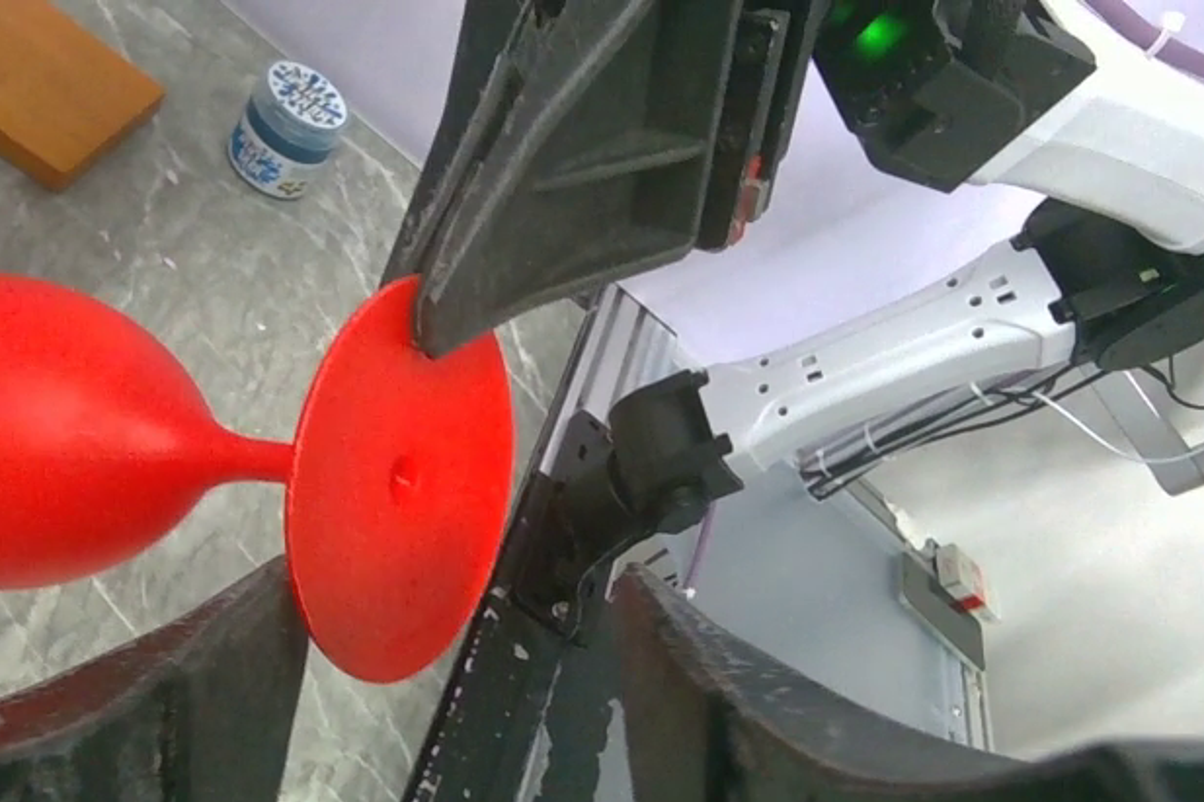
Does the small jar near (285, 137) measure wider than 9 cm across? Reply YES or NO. NO
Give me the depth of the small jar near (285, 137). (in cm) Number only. 56.7
